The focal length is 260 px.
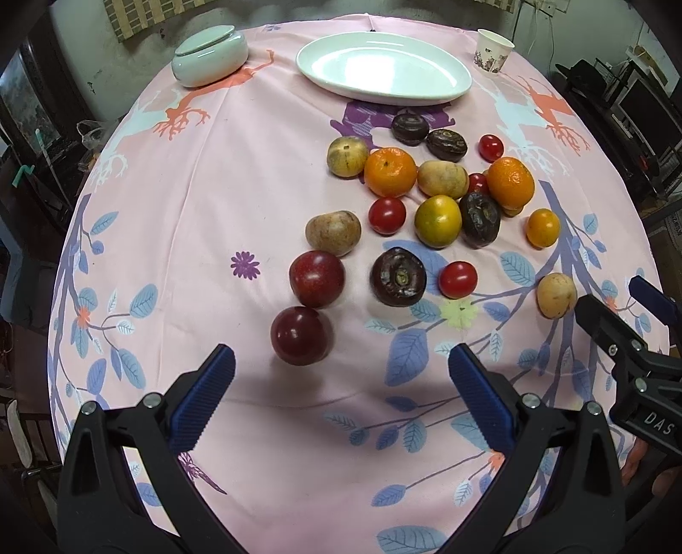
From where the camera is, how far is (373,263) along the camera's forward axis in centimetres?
20.7

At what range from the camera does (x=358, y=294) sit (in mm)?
197

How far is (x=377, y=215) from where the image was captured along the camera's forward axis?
7.88 inches

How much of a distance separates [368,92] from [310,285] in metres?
0.22

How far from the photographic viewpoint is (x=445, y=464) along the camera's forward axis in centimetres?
14.6

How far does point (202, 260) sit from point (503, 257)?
0.27m

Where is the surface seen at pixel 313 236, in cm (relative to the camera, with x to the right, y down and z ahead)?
(-1.9, -2.4, 18.4)

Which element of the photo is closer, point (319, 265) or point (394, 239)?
point (319, 265)

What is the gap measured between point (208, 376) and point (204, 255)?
0.15 meters

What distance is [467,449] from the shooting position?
5.87 inches

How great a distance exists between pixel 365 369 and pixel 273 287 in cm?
9.3

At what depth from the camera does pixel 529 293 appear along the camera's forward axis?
0.20 metres

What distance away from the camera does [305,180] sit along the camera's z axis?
235mm

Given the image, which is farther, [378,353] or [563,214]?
[563,214]

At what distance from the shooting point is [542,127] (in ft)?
0.90

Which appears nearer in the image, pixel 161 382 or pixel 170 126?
pixel 161 382

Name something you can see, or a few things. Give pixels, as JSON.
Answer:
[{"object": "paper cup", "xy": [493, 51]}, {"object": "white oval plate", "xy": [336, 76]}, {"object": "pale green lidded bowl", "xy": [210, 56]}]

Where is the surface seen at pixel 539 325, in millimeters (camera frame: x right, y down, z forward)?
(179, 50, 183)
